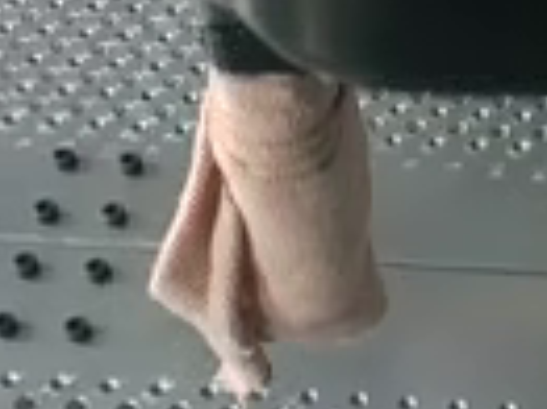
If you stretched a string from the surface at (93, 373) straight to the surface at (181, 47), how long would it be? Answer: Approx. 18.9 cm.
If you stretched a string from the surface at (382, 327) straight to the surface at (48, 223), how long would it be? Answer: Approx. 15.8 cm.
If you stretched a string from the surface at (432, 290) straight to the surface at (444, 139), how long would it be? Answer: Approx. 8.6 cm.
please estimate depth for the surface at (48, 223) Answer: Approx. 57.8 cm.
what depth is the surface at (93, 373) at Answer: Approx. 52.6 cm.
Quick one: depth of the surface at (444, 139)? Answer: Approx. 58.7 cm.
